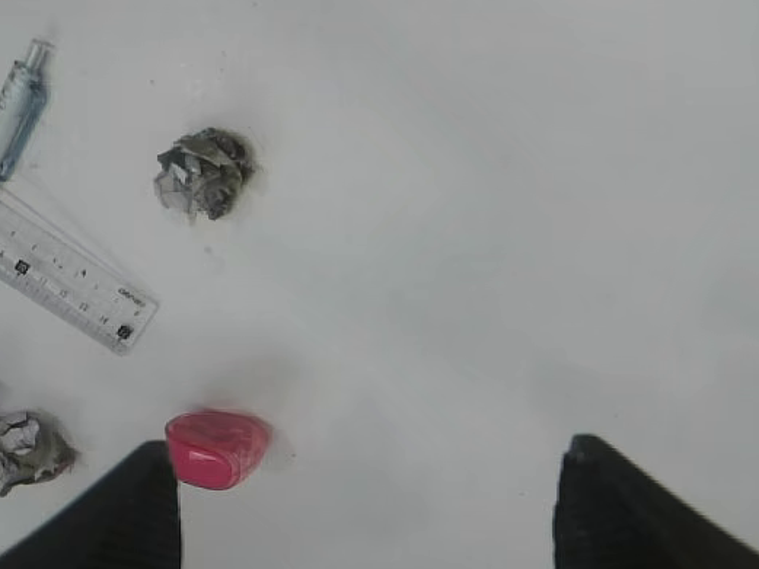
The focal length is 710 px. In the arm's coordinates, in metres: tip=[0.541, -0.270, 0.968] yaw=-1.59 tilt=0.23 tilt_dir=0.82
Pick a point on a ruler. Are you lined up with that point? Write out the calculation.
Ruler: at (15, 248)
Going straight down, the gripper lands at: (429, 254)
Offset right in the picture ~ -0.178 m
Offset up in the picture ~ -0.001 m
Picture right, in the arm's axes = (cos(yaw), sin(yaw)) = (cos(-1.59), sin(-1.59)) = (-0.019, -1.000)
Picture up, in the arm's axes = (-sin(yaw), cos(yaw)) = (1.000, -0.019)
Move = offset right * picture right + offset up * picture up = -0.178 * (-0.019, -1.000) + (-0.001) * (1.000, -0.019) = (0.002, 0.178) m
Target = tip + move = (0.541, -0.270) + (0.002, 0.178) = (0.543, -0.092) m
Distance to move = sqrt(0.002**2 + 0.178**2) = 0.178 m
Lined up (within 0.02 m)? 0.178 >= 0.02, so no
